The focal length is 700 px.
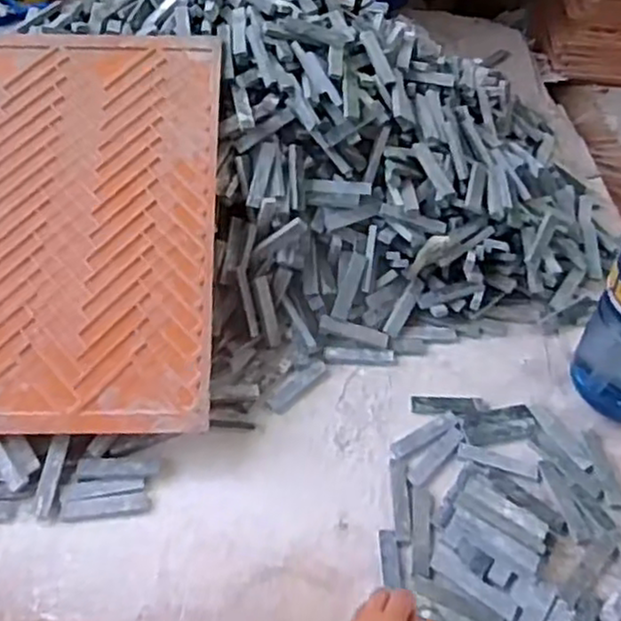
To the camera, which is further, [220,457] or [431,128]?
[431,128]

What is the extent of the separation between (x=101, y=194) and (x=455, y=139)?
0.355 metres

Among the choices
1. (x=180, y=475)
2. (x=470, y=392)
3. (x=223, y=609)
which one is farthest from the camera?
(x=470, y=392)

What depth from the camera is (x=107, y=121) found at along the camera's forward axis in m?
0.637

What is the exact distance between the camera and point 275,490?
59.8cm

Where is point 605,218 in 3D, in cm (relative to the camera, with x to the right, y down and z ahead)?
(34.0, -10.9, 81.4)

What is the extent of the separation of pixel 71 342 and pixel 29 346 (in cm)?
3.4

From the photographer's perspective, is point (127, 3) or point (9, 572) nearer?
point (9, 572)

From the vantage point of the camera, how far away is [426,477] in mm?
605

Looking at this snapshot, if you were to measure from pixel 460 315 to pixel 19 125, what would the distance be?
1.515ft

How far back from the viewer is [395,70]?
0.694 metres

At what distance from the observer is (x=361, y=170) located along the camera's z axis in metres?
0.688

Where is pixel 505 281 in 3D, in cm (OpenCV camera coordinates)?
(18.8, -3.2, 69.2)

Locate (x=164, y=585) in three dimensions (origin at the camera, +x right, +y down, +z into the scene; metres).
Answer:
(-0.107, 0.194, 0.554)

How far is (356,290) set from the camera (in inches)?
26.85

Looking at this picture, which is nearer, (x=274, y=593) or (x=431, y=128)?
(x=274, y=593)

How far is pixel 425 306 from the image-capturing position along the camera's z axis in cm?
68.6

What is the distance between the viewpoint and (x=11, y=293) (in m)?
0.603

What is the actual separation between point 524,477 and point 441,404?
0.285 feet

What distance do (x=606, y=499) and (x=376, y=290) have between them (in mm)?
253

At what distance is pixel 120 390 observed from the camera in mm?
590

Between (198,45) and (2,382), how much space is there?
355 millimetres

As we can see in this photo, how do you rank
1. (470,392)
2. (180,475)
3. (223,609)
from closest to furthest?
(223,609) < (180,475) < (470,392)
